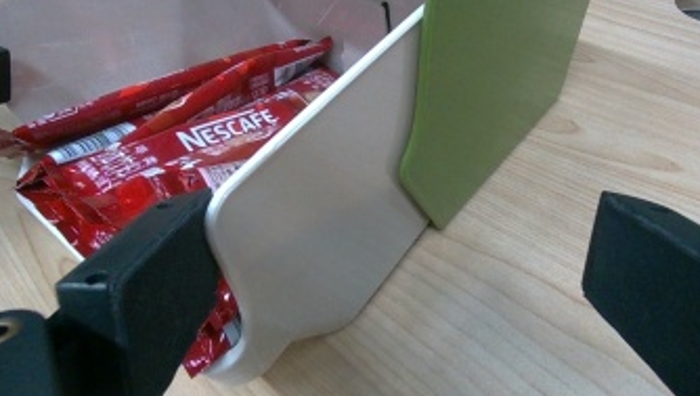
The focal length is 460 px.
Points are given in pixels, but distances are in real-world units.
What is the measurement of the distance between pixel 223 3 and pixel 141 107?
0.068 meters

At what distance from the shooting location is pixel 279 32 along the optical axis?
0.236m

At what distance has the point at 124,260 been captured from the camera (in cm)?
6.5

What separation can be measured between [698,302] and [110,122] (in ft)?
0.629

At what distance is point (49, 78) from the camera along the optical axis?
17.6 centimetres

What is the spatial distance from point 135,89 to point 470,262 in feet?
0.516

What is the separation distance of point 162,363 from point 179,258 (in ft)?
0.054

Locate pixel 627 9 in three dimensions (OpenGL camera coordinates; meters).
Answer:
(0.193, 0.131, -0.311)

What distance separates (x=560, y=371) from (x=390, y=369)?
2.47 inches

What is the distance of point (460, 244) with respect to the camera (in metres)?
0.206

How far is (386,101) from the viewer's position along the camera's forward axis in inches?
4.44

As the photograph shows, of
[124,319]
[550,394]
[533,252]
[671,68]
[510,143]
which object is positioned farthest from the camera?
[671,68]

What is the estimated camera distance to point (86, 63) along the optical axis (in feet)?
0.604

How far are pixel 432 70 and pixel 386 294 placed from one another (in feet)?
0.334

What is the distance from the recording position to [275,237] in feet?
0.326

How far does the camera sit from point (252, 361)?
0.126m

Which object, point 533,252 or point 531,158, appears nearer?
point 533,252

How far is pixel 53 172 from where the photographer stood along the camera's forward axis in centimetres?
16.1

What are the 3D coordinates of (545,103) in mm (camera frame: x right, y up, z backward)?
(105, 50, -242)

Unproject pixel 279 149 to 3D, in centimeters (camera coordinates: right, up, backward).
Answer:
(-1.3, 0.9, -8.7)

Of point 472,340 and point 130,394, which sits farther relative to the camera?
point 472,340

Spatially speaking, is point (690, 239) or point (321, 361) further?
point (321, 361)

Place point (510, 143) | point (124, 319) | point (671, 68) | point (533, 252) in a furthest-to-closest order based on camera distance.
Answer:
point (671, 68)
point (510, 143)
point (533, 252)
point (124, 319)
